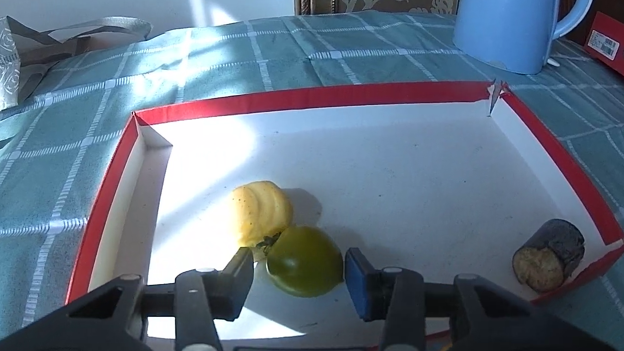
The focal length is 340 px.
Operator: Which side border of the image, left or right, has more space between it and the red-rimmed box at (99,210)?
Robot: Right.
Operator: To list the eggplant chunk ahead of the green tomato at (305,268) when naming things across the image from one edge to the other, which edge, right or left, do you begin at?
Robot: Right.
Operator: Suppose a gust pushed the pale yellow fruit at (261,213) leftward in the camera's view. Would that bring it nearer to the eggplant chunk side to side?
Robot: No.
Operator: If the red-rimmed box at (99,210) were dragged vertically to the bottom of the photo, would the bottom-left quarter contain it?
Robot: Yes.
